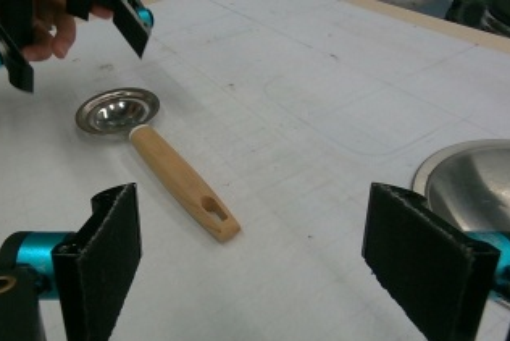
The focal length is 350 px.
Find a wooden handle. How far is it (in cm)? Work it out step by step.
Location: (181, 180)
Endpoints: (173, 193), (194, 171)
Apparent size = sqrt((194 - 173)^2 + (193 - 171)^2) = 30 px
Physical size ≈ 2.1 cm
Distance from the camera = focal length * physical size / apparent size = 350 * 2.1 / 30 = 24.5 cm
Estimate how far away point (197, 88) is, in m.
0.350
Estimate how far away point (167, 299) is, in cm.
18.9
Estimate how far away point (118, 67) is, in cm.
40.1
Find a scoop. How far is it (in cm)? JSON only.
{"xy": [120, 110], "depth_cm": 32.4}
